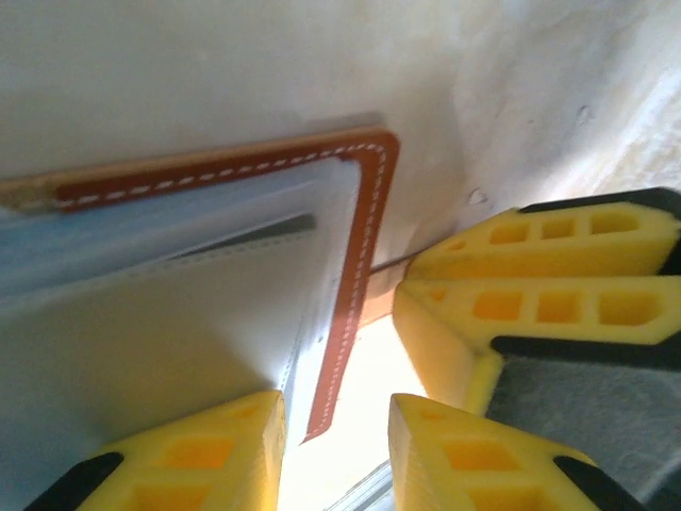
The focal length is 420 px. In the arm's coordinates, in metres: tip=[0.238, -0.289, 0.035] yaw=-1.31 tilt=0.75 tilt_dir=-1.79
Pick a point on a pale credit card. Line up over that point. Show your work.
Pale credit card: at (149, 351)
Going straight down, the gripper lands at: (301, 369)
Gap right in the image ~ -0.027 m
Gap up in the image ~ 0.031 m
Image right, in the arm's axes = (cos(yaw), sin(yaw)) = (cos(-1.31), sin(-1.31)) = (0.258, -0.966)
Image up, in the arm's axes = (-sin(yaw), cos(yaw)) = (0.966, 0.258)
Move = gap right * image right + gap up * image up = -0.027 * (0.258, -0.966) + 0.031 * (0.966, 0.258) = (0.023, 0.034) m
Target = tip + move = (0.238, -0.289) + (0.023, 0.034) = (0.261, -0.255) m
Length of the move = sqrt(0.023**2 + 0.034**2) = 0.041 m
Already lined up (within 0.02 m)? 0.041 >= 0.02, so no
